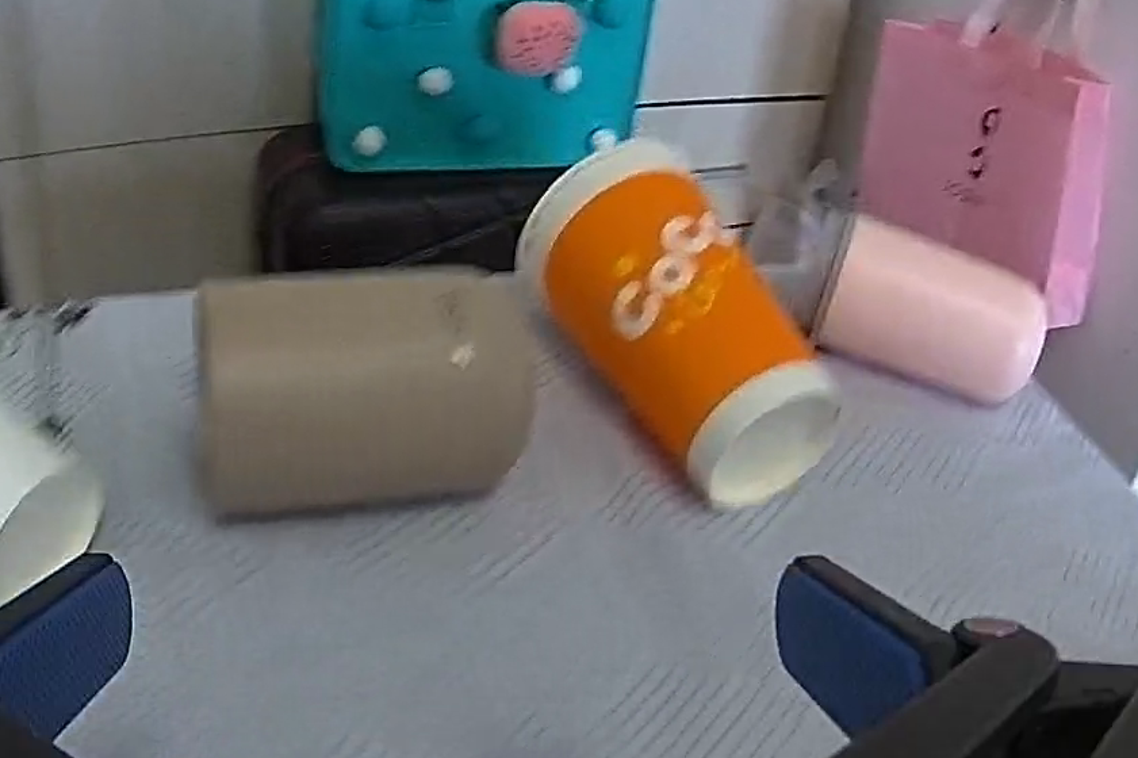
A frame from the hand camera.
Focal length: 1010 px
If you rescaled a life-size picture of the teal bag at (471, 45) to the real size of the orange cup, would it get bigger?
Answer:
No.
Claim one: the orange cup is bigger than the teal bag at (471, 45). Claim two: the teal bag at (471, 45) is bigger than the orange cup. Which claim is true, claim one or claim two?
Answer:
Claim two.
